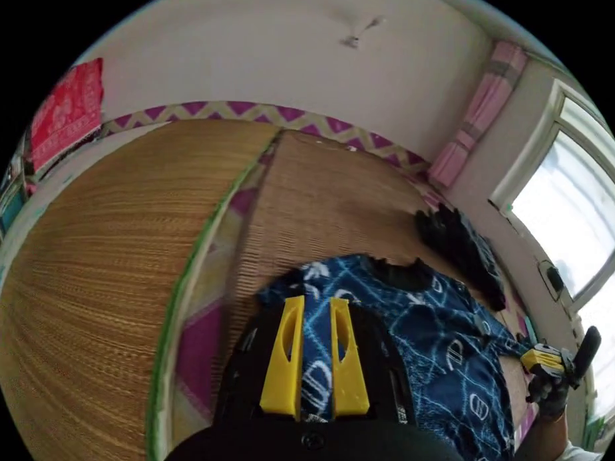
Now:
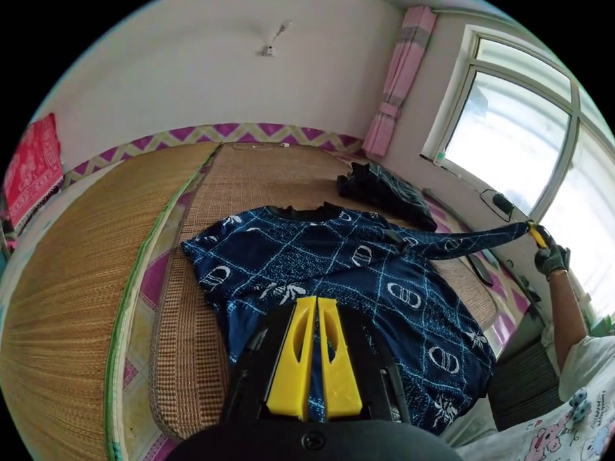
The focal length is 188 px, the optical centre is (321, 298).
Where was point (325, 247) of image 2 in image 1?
[426, 340]
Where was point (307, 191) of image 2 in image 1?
[391, 228]
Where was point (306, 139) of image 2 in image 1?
[372, 146]
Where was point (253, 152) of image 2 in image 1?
[319, 150]
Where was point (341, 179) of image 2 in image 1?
[423, 218]
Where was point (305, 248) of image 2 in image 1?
[407, 340]
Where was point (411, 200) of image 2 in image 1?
[490, 269]
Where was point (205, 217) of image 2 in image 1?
[275, 250]
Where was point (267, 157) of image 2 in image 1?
[337, 161]
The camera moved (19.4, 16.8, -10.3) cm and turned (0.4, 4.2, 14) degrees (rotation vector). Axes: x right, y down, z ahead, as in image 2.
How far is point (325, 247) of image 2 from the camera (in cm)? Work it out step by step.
In image 1: (426, 340)
Lens distortion: too large to triangulate
Estimated depth ≈ 47.0 cm
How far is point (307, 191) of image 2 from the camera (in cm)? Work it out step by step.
In image 1: (391, 228)
Lens distortion: too large to triangulate
Estimated depth ≈ 72.3 cm
